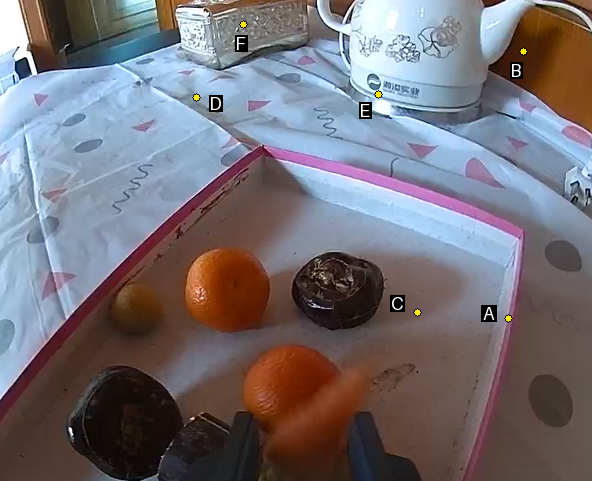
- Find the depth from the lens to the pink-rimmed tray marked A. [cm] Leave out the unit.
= 16.7
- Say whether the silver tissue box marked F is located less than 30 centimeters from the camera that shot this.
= no
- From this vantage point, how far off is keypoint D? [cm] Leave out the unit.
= 44.4
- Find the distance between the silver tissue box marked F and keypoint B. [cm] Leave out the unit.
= 36.1
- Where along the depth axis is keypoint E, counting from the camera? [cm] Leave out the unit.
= 39.0
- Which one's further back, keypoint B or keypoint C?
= keypoint B
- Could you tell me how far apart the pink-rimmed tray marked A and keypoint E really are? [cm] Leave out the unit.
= 29.0
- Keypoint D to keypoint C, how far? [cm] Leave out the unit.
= 36.5
